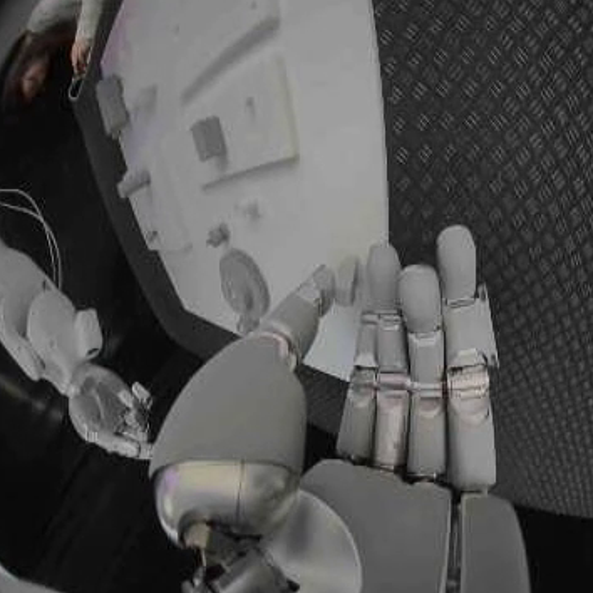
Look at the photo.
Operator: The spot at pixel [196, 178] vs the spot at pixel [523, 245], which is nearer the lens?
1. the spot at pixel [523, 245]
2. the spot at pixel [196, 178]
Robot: 1.
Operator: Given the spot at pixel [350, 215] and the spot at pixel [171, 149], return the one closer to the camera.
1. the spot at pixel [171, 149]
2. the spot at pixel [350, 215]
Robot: 2.
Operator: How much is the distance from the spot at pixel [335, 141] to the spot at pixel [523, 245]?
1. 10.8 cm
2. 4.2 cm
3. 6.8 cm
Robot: 1.
